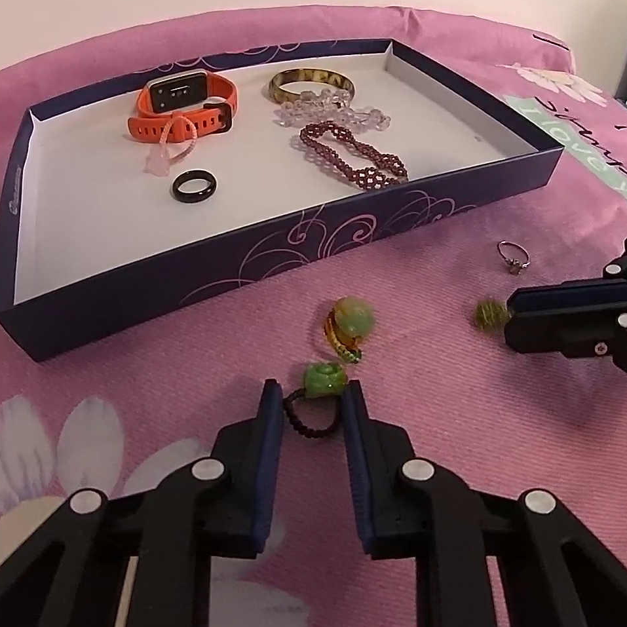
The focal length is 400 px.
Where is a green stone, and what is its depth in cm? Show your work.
Location: (325, 379)
Edges: (303, 382), (347, 376)
Apparent size = sqrt((347 - 303)^2 + (382 - 376)^2) = 44 px
True size: about 1.4 cm
Depth = focal length * true size / apparent size = 400 * 1.4 / 44 = 12.7 cm
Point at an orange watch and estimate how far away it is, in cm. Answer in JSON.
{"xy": [162, 101], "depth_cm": 23.6}
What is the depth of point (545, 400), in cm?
13.2
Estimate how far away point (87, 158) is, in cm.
20.7
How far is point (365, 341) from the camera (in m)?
0.145
